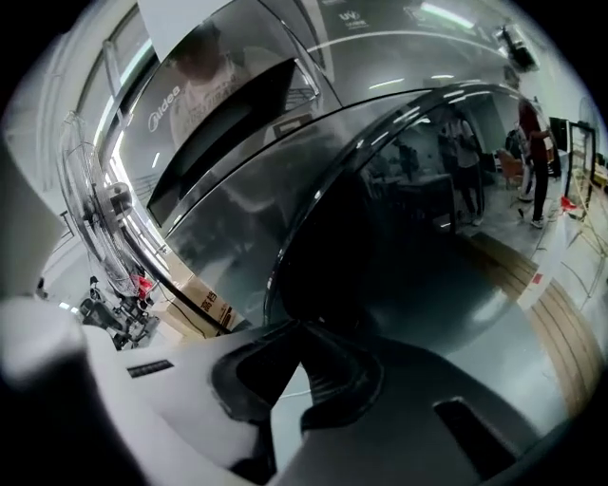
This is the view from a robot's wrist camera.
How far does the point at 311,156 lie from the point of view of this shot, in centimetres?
7.3
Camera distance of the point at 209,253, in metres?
0.120
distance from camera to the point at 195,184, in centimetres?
8.5
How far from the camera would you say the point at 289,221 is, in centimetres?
10.7
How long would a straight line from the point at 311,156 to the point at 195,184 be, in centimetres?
8.5
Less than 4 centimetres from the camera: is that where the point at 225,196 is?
no
